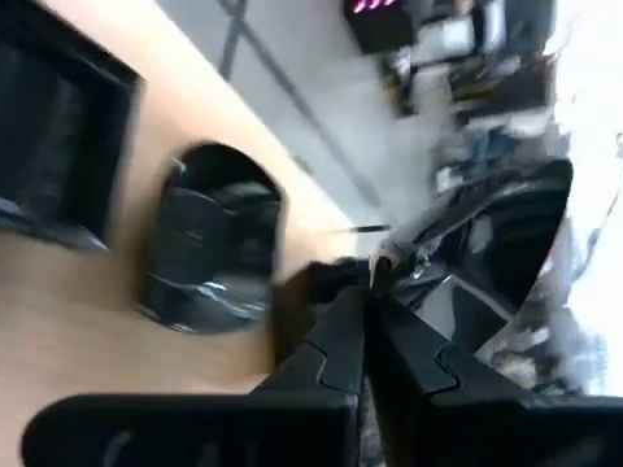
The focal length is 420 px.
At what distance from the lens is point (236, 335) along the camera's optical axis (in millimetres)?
239

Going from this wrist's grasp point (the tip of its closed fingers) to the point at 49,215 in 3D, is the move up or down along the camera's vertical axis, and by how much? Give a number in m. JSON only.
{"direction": "up", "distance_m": 0.025}

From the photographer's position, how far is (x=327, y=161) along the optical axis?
2819 mm

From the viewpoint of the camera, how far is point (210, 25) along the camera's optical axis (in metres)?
1.798

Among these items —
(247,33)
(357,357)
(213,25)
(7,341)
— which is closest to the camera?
(357,357)

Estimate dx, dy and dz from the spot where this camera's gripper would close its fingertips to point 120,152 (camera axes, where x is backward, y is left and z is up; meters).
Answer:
(-0.037, 0.080, 0.048)

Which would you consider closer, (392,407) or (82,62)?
(392,407)

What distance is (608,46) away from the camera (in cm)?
322.6

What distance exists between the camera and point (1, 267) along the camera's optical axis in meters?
0.133

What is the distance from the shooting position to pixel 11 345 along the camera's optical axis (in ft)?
0.443

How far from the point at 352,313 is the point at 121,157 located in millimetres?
104

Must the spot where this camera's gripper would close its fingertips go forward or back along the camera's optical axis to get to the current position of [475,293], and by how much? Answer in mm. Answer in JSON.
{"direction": "forward", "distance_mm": 20}

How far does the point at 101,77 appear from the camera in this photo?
14.2 centimetres

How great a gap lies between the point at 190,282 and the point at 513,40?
4.107 meters

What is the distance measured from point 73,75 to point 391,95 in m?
4.347

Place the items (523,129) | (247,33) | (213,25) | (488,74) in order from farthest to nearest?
(523,129)
(488,74)
(247,33)
(213,25)

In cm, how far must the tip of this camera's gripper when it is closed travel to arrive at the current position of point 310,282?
13.5

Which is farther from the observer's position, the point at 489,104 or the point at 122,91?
the point at 489,104

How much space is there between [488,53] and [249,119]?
4.077 m

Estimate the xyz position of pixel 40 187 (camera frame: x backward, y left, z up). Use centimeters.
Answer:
(-12.7, 8.0, 1.4)

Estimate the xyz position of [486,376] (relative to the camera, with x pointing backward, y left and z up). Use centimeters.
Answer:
(-6.2, -2.6, -2.2)

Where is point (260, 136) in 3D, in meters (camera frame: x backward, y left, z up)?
(-0.266, 0.032, 0.061)

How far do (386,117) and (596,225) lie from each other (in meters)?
2.419

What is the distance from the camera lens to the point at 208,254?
195mm

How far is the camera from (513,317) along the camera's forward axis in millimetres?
131

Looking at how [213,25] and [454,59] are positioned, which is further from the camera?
[454,59]

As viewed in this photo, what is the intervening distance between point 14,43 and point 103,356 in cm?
10.9
